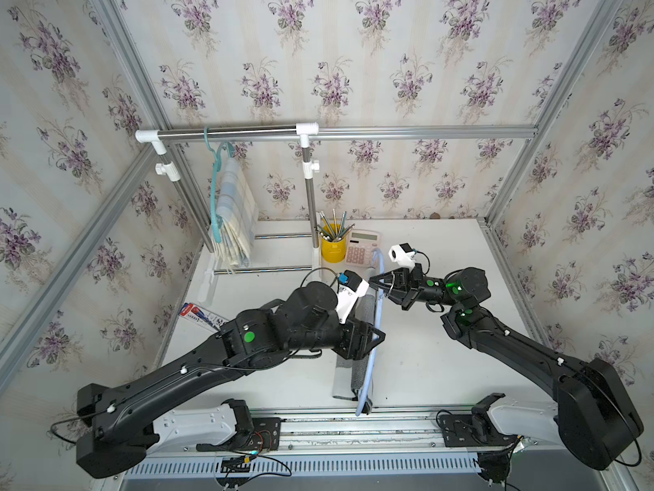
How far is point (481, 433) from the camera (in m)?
0.663
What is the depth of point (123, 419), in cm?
38.4
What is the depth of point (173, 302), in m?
1.036
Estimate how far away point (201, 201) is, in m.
1.170
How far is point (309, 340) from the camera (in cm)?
48.6
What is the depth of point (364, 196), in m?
1.200
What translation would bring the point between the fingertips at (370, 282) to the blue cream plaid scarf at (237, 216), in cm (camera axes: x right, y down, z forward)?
-35.5, -16.2, 21.0
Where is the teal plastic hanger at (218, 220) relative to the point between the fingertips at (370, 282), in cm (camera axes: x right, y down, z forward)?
-37.9, -14.4, 13.6
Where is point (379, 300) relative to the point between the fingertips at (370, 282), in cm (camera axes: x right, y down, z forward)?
1.8, 3.4, -2.3
